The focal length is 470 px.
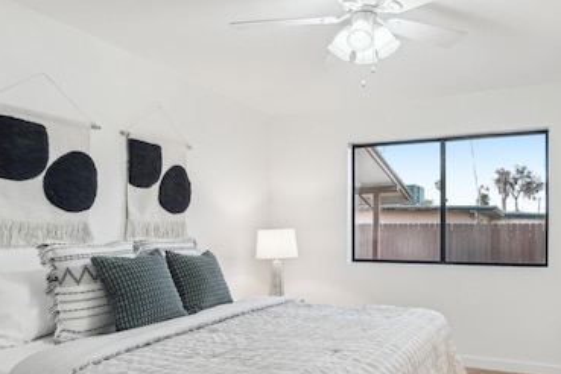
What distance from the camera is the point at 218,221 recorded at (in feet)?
13.4

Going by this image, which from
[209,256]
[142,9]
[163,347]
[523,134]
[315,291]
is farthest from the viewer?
[315,291]

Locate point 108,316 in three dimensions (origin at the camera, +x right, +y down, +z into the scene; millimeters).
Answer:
(-861, 667, 2481)

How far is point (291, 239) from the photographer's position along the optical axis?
14.1 feet

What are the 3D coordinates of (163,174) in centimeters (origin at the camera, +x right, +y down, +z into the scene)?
(-83, -9, 357)

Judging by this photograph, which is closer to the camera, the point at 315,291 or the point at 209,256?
the point at 209,256

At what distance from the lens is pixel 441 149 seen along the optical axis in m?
4.17

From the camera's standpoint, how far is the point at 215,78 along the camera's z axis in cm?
381

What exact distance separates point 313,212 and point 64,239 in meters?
2.39

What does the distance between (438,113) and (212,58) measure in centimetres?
200

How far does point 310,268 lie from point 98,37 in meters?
2.68

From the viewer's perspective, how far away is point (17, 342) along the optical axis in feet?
7.55

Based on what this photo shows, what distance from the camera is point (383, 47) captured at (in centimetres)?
238

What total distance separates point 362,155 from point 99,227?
254 centimetres

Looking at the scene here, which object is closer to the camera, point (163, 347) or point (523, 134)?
point (163, 347)

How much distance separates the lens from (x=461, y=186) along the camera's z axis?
4.08 m

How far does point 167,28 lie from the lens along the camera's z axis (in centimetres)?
293

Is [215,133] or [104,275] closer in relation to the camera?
[104,275]

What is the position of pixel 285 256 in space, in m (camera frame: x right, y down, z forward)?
(0.06, 0.63, 4.25)

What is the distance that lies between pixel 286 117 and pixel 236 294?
1.83 metres

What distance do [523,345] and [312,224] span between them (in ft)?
7.12

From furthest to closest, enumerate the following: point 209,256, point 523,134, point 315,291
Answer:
point 315,291
point 523,134
point 209,256

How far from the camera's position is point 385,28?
2305 mm
